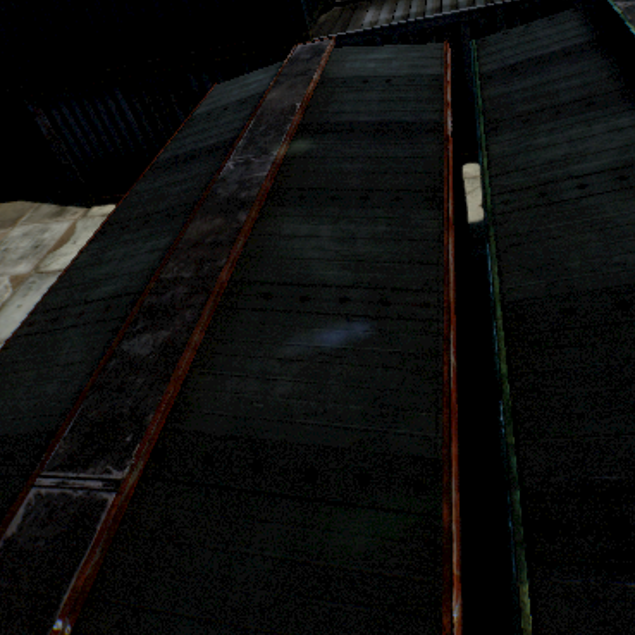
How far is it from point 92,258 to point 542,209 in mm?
3629

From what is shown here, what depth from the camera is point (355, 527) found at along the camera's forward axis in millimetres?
2530

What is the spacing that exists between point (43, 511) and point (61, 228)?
1205cm

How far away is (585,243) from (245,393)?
86.6 inches

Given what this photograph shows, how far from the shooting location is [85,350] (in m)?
3.70

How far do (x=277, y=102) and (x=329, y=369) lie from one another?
11.2 feet

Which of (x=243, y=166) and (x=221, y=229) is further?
(x=243, y=166)

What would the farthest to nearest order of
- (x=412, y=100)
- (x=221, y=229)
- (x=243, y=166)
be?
(x=412, y=100)
(x=243, y=166)
(x=221, y=229)

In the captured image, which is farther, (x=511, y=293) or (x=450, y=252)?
(x=450, y=252)

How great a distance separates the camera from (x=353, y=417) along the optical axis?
2899mm

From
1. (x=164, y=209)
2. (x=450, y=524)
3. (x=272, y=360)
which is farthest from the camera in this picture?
(x=164, y=209)

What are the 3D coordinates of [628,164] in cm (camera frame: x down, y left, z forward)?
(-105, -213, 364)

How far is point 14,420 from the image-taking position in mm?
3445

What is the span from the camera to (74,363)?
3626mm

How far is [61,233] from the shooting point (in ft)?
42.5

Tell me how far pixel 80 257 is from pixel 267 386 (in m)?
2.69

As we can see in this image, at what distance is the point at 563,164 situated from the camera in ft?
12.9

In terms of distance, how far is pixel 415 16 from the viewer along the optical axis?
9.39 meters

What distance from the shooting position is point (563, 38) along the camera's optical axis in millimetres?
5360

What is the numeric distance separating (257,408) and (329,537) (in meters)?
0.75

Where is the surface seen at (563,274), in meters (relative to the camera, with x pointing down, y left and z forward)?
(-0.26, -1.43, 3.22)

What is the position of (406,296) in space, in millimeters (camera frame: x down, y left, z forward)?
(-140, -555, 3445)

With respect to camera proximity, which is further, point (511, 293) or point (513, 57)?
point (513, 57)
